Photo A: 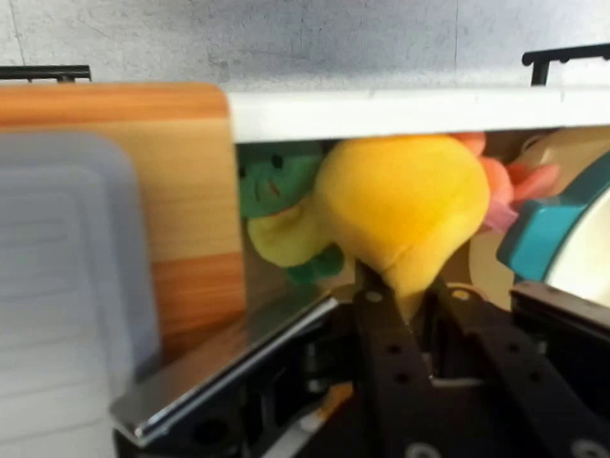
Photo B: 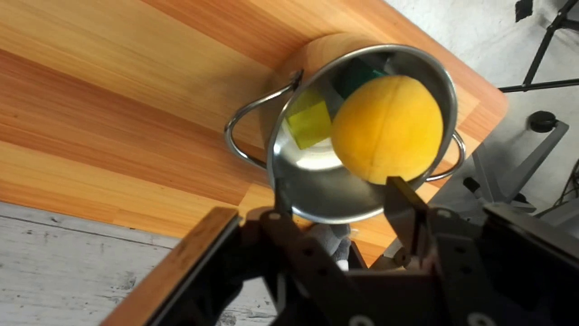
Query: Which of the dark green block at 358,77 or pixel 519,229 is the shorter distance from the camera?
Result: pixel 519,229
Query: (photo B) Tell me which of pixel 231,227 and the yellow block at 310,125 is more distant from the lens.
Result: yellow block at 310,125
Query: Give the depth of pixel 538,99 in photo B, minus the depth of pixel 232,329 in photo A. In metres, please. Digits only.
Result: 1.14
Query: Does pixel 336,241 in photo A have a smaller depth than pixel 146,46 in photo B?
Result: yes
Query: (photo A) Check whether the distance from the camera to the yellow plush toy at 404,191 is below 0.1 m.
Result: no
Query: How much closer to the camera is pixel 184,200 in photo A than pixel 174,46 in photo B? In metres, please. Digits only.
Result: 0.12
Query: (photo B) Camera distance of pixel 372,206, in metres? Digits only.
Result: 0.26
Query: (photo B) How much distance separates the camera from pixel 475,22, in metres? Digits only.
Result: 0.96
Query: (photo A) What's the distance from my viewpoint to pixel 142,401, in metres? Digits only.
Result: 0.09
